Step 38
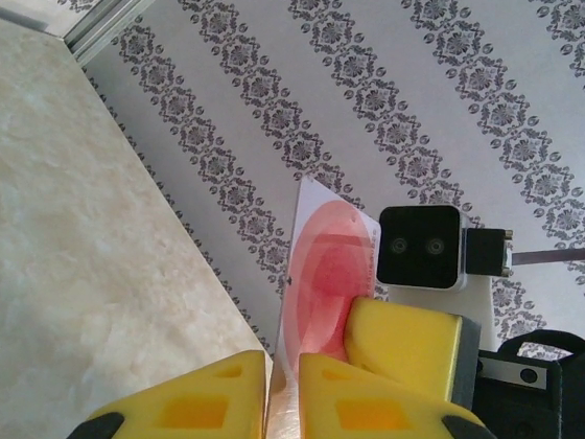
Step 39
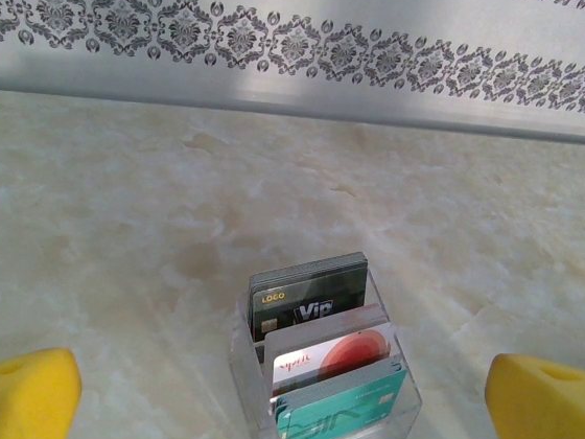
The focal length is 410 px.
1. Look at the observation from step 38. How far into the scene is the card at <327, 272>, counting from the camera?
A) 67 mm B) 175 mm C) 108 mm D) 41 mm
C) 108 mm
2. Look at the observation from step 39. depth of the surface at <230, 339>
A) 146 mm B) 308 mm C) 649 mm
B) 308 mm
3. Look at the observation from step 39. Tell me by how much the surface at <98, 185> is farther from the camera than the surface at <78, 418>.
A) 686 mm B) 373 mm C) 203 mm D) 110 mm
D) 110 mm
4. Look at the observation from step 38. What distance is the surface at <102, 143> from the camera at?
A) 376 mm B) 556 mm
B) 556 mm
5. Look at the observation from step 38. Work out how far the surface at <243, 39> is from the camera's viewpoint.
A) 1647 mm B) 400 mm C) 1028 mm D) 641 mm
D) 641 mm
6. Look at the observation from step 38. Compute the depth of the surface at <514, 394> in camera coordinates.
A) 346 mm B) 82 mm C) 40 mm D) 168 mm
D) 168 mm
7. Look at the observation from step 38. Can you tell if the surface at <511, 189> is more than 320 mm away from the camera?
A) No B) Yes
B) Yes
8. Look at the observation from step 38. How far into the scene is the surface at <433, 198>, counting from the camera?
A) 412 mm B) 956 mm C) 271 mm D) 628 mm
D) 628 mm
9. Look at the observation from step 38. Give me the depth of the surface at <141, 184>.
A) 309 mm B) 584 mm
B) 584 mm
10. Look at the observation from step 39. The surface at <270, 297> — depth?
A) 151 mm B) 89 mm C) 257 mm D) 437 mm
C) 257 mm
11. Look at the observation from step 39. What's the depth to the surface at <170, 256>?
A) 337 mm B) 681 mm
A) 337 mm
